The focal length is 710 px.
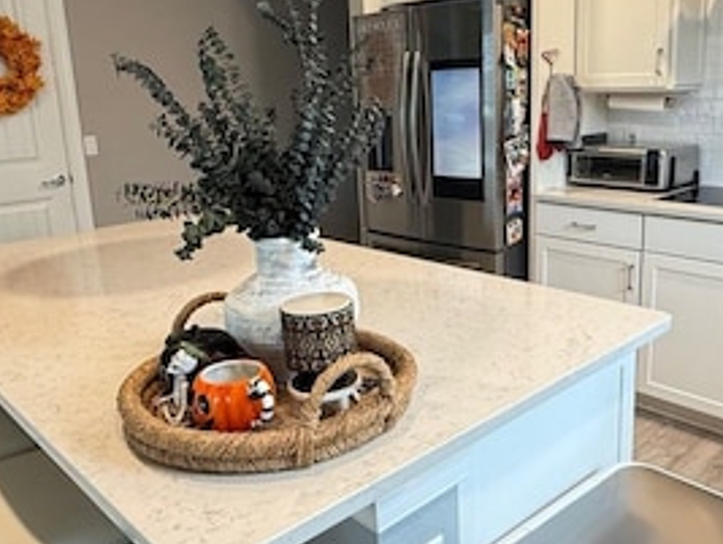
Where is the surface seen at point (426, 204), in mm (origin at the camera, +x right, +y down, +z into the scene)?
(316, -319, 3260)

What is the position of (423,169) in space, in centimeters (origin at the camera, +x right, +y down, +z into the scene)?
(30, -48, 321)

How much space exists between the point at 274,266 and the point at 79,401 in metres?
0.38

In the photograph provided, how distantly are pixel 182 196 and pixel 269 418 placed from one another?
42cm

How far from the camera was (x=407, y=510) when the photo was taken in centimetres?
100

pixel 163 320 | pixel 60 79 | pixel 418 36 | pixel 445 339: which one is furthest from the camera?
pixel 60 79

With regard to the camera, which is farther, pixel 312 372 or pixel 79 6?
pixel 79 6

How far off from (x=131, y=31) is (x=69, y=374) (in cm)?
338

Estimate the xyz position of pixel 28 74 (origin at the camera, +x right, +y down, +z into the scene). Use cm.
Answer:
(-171, -104, 384)

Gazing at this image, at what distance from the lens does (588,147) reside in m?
3.11

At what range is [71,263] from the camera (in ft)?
7.22

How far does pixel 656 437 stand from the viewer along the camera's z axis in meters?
2.73

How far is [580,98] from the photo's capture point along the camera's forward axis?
10.1 feet

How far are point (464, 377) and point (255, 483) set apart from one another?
0.41 metres

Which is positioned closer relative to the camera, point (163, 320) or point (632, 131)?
point (163, 320)

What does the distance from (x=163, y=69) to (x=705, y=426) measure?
3516mm

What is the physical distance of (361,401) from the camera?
101cm

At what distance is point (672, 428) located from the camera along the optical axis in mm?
2795

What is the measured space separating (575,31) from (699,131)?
707mm

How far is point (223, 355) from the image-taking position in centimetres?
115

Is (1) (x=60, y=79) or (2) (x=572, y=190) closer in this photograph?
(2) (x=572, y=190)

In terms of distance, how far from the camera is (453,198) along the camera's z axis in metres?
3.14

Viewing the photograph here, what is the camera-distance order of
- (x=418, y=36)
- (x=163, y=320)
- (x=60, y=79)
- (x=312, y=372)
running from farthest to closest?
(x=60, y=79) → (x=418, y=36) → (x=163, y=320) → (x=312, y=372)
